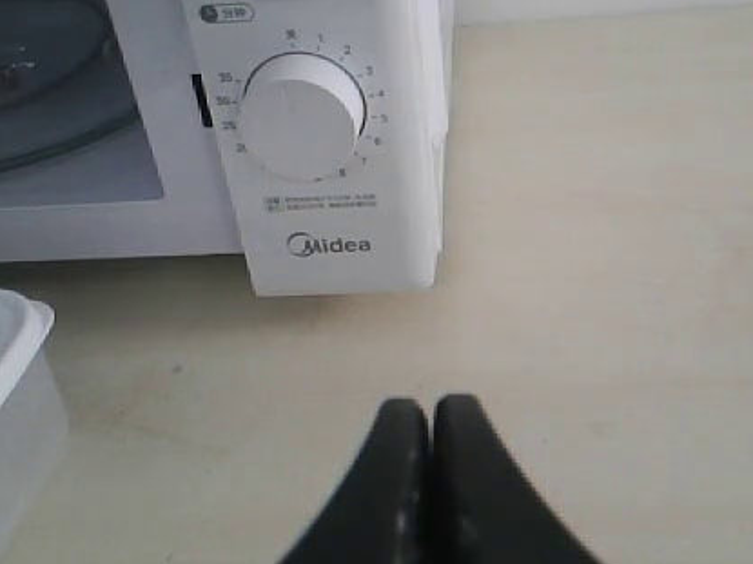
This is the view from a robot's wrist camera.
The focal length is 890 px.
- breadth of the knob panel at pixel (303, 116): 43 mm
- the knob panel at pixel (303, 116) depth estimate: 320 mm
